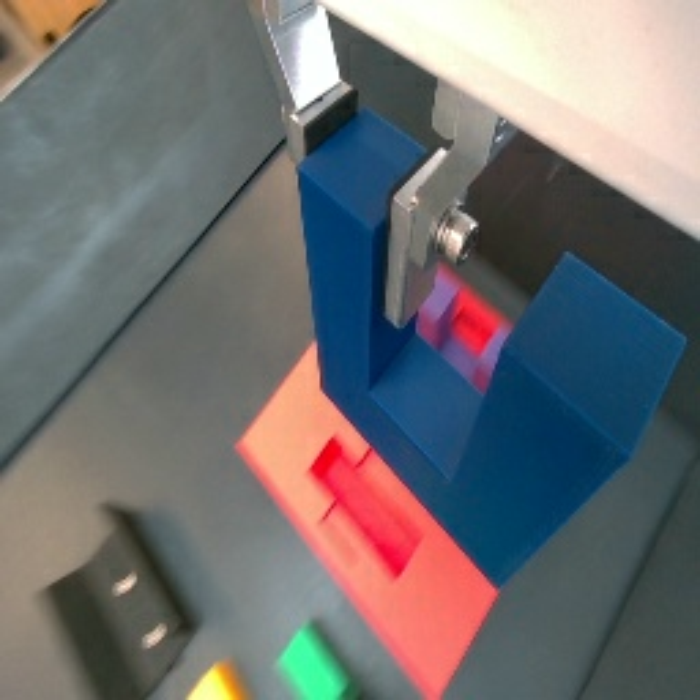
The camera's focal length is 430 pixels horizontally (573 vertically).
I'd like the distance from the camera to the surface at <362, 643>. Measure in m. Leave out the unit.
0.384
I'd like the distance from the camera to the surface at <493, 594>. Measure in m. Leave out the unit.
0.335
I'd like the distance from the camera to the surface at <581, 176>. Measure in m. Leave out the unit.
0.360
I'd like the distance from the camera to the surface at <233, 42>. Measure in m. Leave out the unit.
0.539
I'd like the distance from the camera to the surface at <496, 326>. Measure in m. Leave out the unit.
0.406
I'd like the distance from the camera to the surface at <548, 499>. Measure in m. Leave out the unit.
0.114
